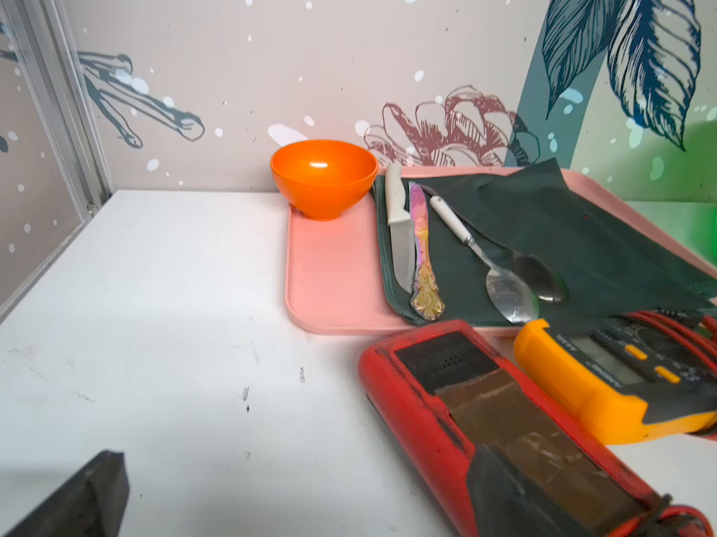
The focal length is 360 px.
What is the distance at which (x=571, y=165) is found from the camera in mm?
521

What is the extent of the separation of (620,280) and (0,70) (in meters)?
0.608

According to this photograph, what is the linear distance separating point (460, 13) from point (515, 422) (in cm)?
39.6

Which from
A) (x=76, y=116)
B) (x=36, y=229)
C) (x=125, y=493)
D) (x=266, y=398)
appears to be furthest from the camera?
(x=76, y=116)

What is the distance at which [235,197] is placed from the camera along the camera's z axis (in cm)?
41.7

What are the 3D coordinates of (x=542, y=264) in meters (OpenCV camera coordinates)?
(0.158, -0.004, 0.349)

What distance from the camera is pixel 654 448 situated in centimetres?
24.7

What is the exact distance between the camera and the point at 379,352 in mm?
219

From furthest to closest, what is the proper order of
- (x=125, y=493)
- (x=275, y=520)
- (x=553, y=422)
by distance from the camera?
1. (x=553, y=422)
2. (x=275, y=520)
3. (x=125, y=493)

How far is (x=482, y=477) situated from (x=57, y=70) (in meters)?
0.504

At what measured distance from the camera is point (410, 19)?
1.298ft

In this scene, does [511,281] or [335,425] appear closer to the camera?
[335,425]

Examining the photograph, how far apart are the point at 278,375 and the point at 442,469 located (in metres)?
0.116

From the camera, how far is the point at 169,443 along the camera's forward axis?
19.7 cm

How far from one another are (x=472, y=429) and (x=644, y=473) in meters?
0.117

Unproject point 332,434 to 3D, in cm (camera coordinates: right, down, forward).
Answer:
(-1.7, 9.3, 21.7)

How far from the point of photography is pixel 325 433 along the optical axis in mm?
217

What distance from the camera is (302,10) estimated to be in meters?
0.367

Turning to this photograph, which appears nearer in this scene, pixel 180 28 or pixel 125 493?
pixel 125 493

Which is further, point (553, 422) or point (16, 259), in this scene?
point (16, 259)

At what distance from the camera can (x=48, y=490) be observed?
0.552ft

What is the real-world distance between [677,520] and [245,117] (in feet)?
1.496

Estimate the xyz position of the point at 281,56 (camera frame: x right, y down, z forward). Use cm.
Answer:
(-8.9, -22.3, 39.0)
